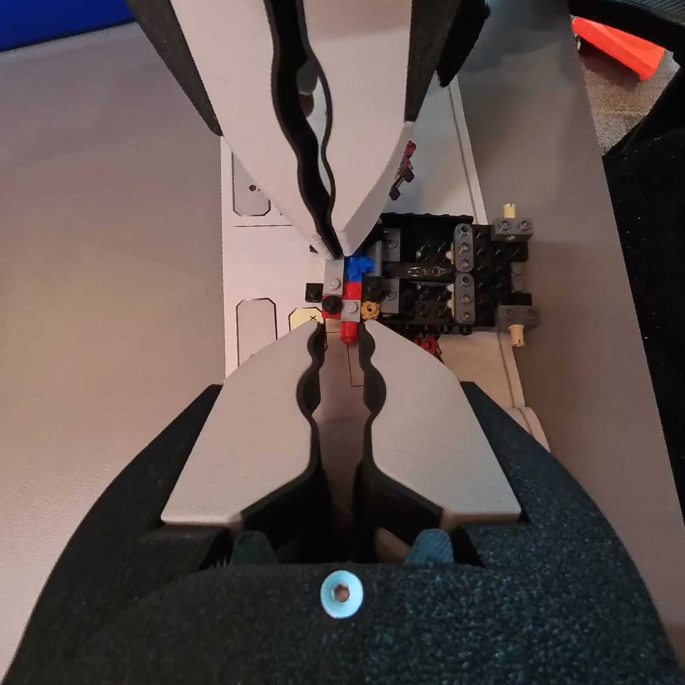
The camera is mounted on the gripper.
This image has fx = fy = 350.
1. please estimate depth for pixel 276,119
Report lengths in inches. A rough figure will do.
Roughly 4 in.
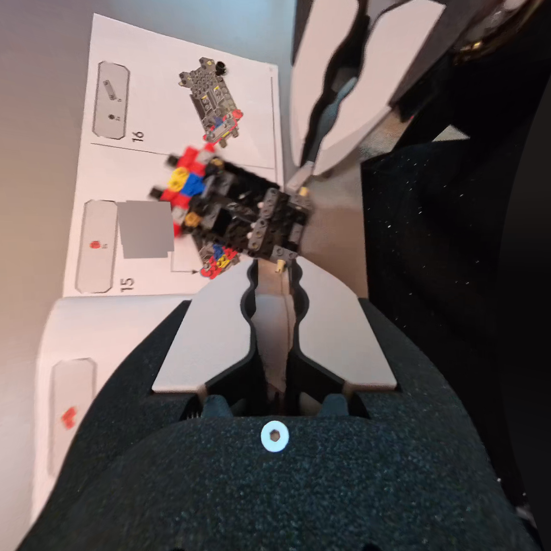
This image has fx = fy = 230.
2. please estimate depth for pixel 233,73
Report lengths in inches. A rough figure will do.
Roughly 7 in.
